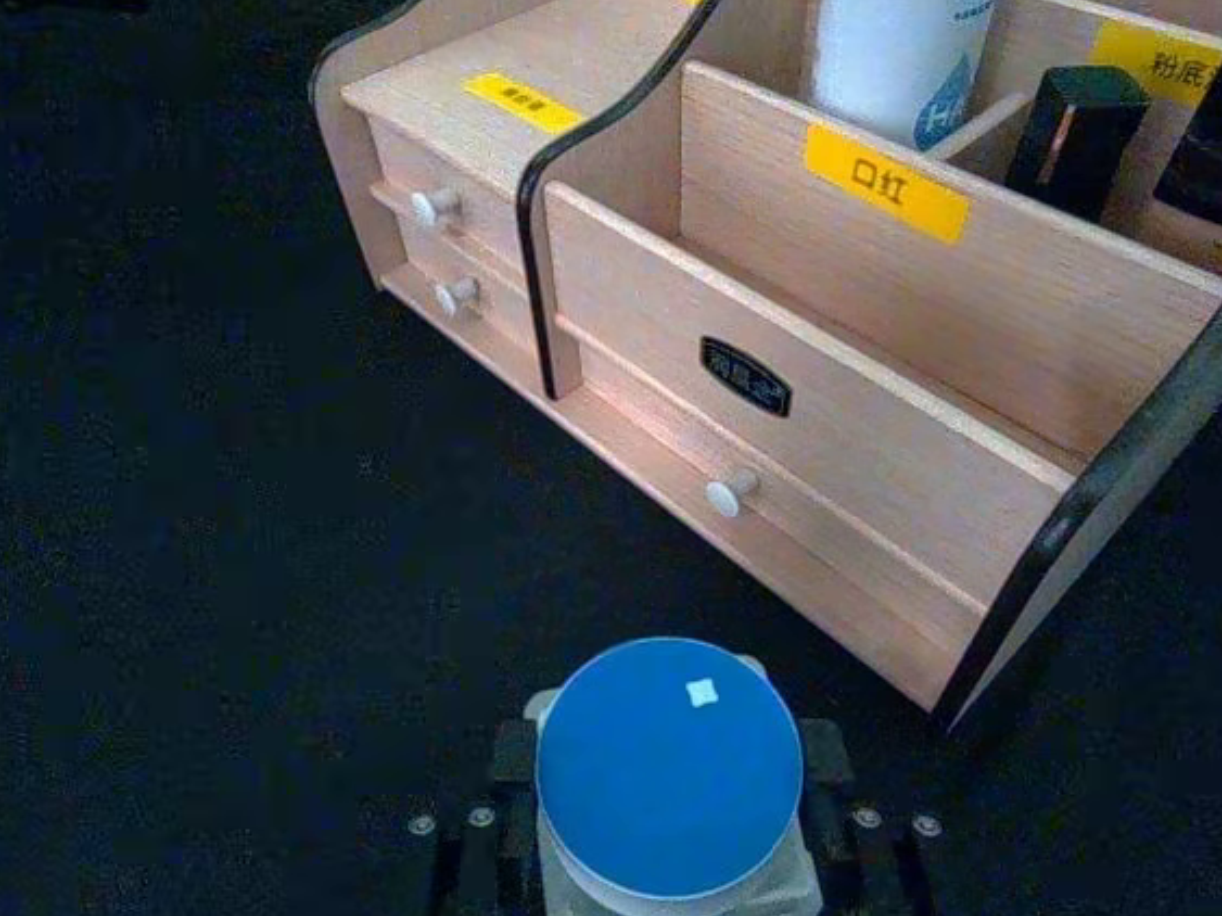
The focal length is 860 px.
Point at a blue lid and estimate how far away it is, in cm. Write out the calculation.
Position in the image: (669, 754)
Opposite edges: (537, 768), (802, 768)
Apparent span = 802 − 537 = 265 px
Real span ≈ 4.6 cm
Distance = focal length × real span / apparent span = 860 × 4.6 / 265 = 14.9 cm
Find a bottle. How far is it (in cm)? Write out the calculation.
Position in the image: (901, 24)
Opposite edges: (819, 15), (978, 60)
Apparent span = √((978 − 819)² + (60 − 15)²) = 165 px
Real span ≈ 4.3 cm
Distance = focal length × real span / apparent span = 860 × 4.3 / 165 = 22.4 cm
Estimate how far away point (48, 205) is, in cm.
41.2
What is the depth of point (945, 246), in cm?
22.0
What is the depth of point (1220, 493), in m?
0.272
